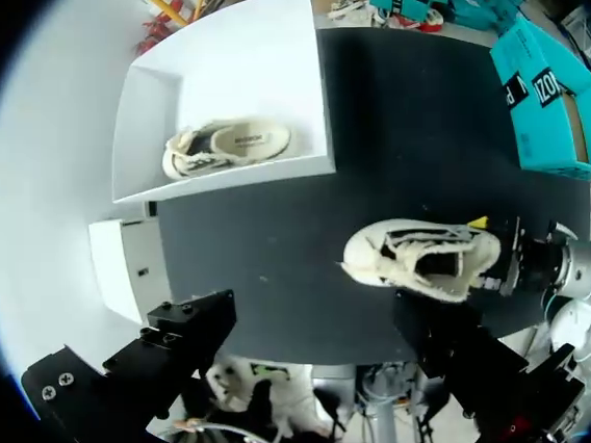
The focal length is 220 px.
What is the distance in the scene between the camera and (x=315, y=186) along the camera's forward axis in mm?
351

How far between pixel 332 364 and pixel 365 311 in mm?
148

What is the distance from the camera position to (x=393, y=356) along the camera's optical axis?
1.142 feet

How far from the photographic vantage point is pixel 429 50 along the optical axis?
27.0 centimetres

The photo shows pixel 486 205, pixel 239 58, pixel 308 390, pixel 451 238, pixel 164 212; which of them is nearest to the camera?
pixel 451 238

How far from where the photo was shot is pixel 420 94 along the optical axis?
0.29 meters

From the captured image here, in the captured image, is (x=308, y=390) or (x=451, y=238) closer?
(x=451, y=238)

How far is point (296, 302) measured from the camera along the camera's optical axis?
38.1 cm

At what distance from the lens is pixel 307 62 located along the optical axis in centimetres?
32.5

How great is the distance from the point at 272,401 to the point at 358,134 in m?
1.89

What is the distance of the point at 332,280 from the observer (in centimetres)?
36.1

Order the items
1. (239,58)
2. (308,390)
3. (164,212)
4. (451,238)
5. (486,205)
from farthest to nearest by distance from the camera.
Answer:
(308,390), (164,212), (239,58), (486,205), (451,238)

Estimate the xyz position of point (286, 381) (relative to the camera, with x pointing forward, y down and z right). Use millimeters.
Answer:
(1266, 1135, -88)

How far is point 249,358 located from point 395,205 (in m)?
0.44

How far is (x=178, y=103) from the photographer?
39.8 cm

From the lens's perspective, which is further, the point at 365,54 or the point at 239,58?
the point at 239,58

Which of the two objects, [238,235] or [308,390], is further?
[308,390]

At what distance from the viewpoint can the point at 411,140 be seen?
1.006ft

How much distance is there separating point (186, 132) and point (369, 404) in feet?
4.29

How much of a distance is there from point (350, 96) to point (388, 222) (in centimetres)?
22.0

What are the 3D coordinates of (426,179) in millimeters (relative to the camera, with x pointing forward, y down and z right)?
(308, -69, 211)

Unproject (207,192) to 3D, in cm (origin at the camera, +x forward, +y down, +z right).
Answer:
(39.6, -5.4, -16.9)

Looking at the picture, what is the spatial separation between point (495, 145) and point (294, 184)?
1.282 ft
